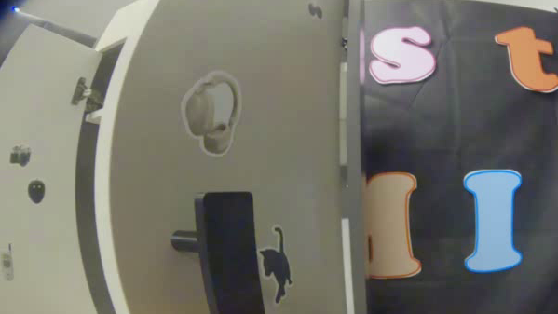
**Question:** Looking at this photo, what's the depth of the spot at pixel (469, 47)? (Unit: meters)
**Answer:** 0.704 meters

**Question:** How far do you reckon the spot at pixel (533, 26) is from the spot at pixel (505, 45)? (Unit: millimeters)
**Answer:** 173 millimeters

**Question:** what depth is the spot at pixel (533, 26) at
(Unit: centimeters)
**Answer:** 63.1 centimeters

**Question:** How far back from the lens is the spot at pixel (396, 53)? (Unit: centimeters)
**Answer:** 79.1 centimeters

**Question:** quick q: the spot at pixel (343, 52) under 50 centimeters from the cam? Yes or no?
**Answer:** yes

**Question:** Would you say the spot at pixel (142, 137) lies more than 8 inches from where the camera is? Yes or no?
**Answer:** no

